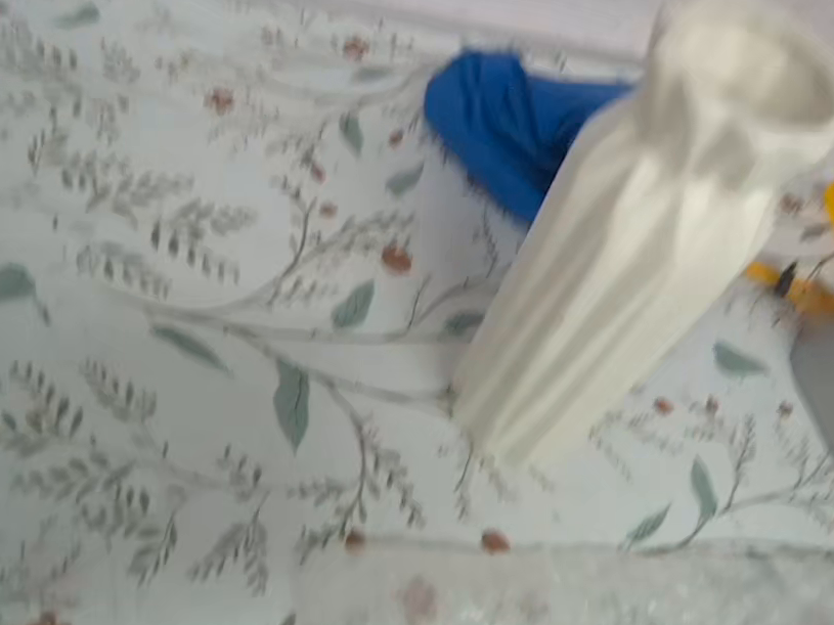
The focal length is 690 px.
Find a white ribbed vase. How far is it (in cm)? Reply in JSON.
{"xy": [652, 227], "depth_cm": 18.2}
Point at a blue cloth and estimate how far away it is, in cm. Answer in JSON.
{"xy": [509, 121], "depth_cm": 35.6}
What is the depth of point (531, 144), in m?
0.356
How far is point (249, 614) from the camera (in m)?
0.242
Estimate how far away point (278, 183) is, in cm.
33.9
